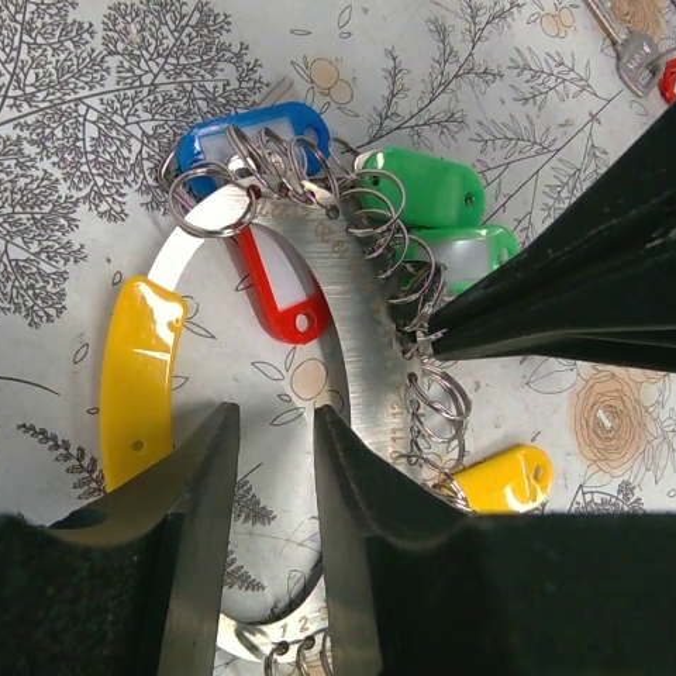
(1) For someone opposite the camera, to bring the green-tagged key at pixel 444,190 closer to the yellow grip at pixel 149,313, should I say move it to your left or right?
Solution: right
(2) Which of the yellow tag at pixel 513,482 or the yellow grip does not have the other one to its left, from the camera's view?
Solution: the yellow grip
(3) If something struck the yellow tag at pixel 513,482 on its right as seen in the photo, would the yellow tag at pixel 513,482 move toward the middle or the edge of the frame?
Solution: the middle
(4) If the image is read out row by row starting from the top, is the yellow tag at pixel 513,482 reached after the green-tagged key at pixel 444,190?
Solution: yes
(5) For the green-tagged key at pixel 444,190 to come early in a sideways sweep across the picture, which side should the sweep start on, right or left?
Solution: right
